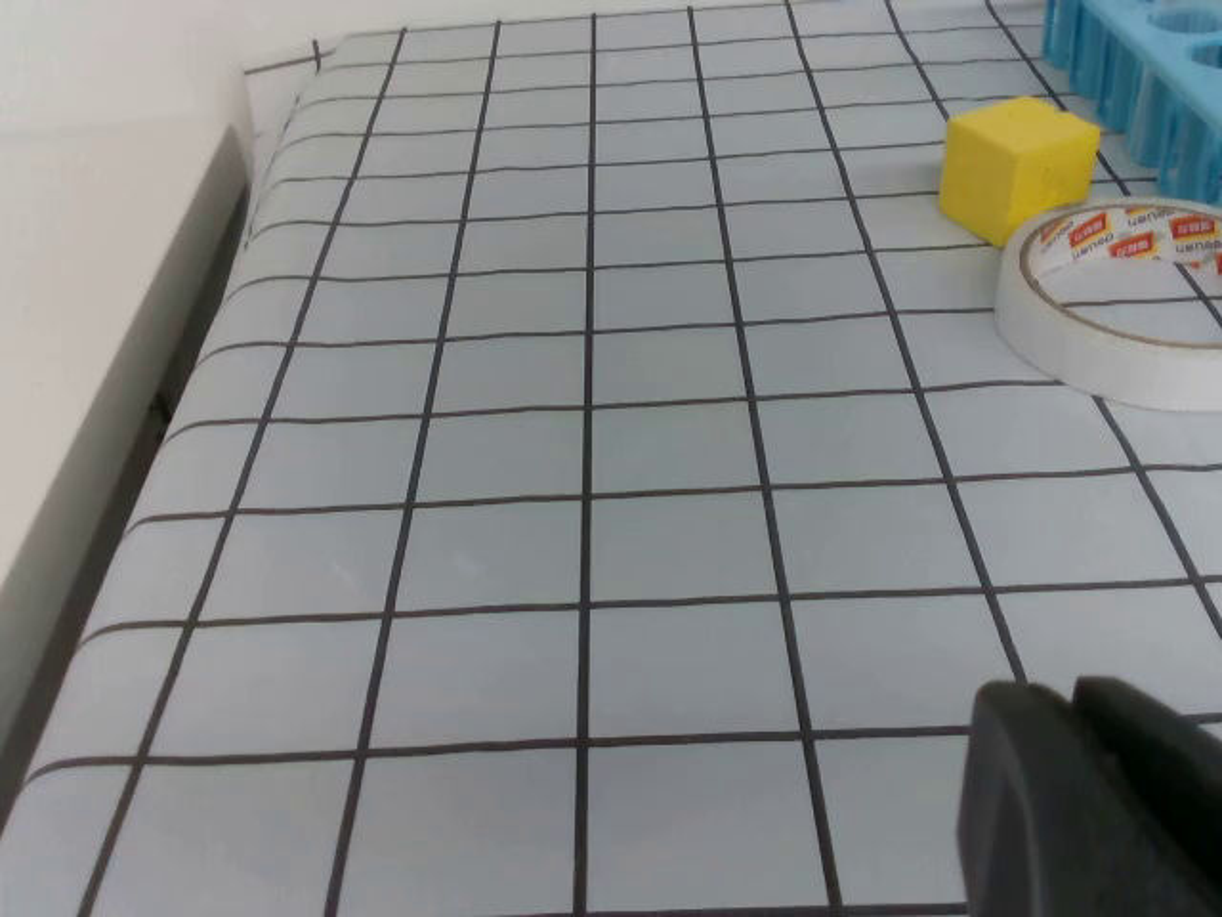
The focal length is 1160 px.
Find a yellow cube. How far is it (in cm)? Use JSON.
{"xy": [1020, 167], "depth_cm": 40.2}
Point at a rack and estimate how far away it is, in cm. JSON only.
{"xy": [1144, 69], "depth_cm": 43.6}
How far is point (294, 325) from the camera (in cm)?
41.2
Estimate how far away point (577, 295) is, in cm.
41.9
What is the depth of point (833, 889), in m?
0.24
